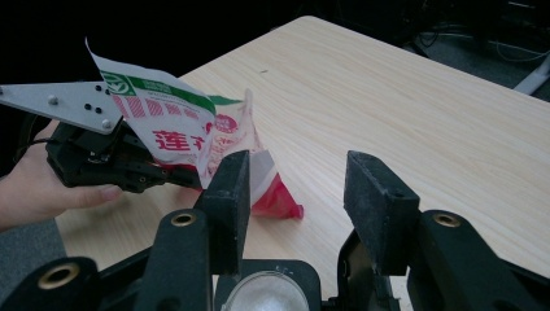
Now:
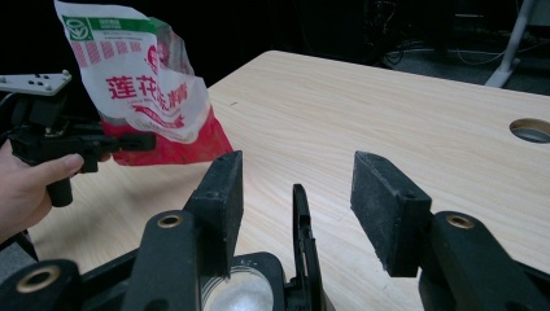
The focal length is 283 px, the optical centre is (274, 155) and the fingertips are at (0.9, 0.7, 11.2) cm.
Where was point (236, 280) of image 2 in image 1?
[264, 282]
